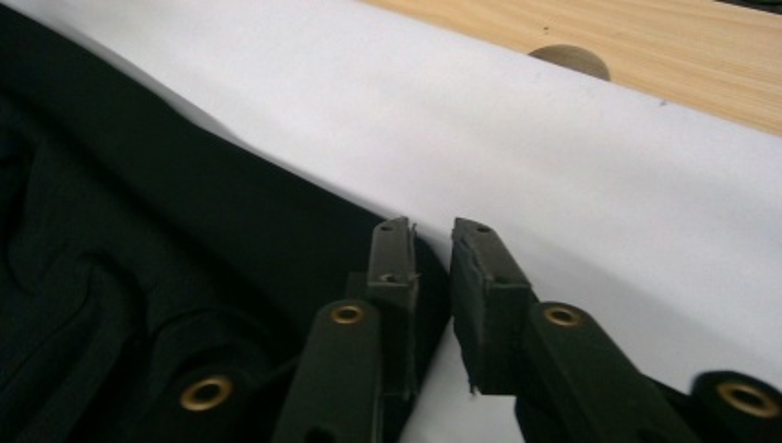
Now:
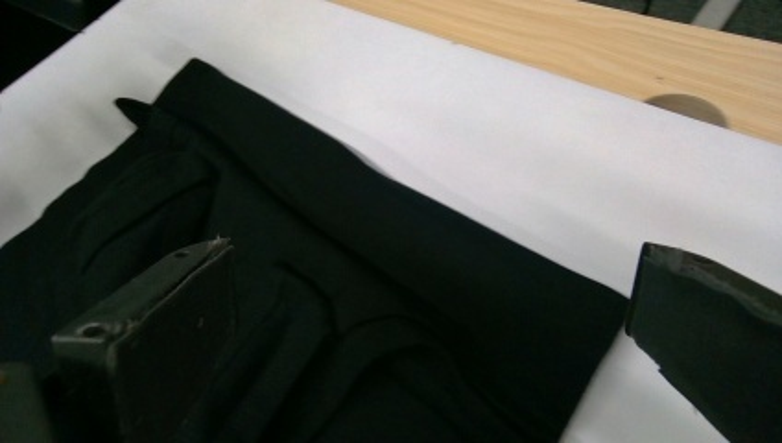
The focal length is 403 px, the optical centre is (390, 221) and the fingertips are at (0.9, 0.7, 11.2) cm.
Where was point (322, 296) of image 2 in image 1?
[131, 291]
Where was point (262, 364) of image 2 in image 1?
[66, 374]
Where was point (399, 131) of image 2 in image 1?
[259, 91]
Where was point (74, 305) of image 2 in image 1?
out of view
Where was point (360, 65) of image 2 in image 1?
[224, 18]
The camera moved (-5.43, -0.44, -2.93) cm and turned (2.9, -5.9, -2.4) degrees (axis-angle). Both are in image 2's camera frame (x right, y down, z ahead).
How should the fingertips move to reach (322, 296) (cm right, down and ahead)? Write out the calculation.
Match in image 1: (131, 291)
Lens distortion: small
With the camera's turn undone = (131, 291) rotated by (-2.9, 5.9, 2.4) degrees = (181, 298)
Shift in x = 181 − 322 = -141 px
Pixels from centre = 181 − 390 = -209 px
Depth = (focal length × move right − pixels from centre × move ahead) / shift = (403 × (-5.43) − (-209) × (-2.93)) / (-141) = (-2188.29 − 612.37) / (-141) = -2800.66 / (-141) = 19.9 cm
Right of the camera = (x − centre x) × depth / focal length = (322 − 390) × 19.9 / 403 = -3.4 cm
Down from the camera = (y − centre y) × depth / focal length = (296 − 221) × 19.9 / 403 = 3.7 cm
From the fingertips = (right, down, depth) − fingertips = (-3.4, 3.7, 19.9) − (0.9, 0.7, 11.2) = (-4.3, 3.0, 8.7) cm
Between the fingers? no
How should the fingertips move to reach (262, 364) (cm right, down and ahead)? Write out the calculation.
Match in image 1: (66, 374)
Lens distortion: small
With the camera's turn undone = (66, 374) rotated by (-2.9, 5.9, 2.4) degrees = (118, 373)
Shift in x = 118 − 262 = -144 px
Pixels from centre = 118 − 390 = -272 px
Depth = (focal length × move right − pixels from centre × move ahead) / shift = (403 × (-5.43) − (-272) × (-2.93)) / (-144) = (-2188.29 − 796.96) / (-144) = -2985.25 / (-144) = 20.7 cm
Right of the camera = (x − centre x) × depth / focal length = (262 − 390) × 20.7 / 403 = -6.6 cm
Down from the camera = (y − centre y) × depth / focal length = (364 − 221) × 20.7 / 403 = 7.3 cm
From the fingertips = (right, down, depth) − fingertips = (-6.6, 7.3, 20.7) − (0.9, 0.7, 11.2) = (-7.5, 6.6, 9.5) cm
Between the fingers? no
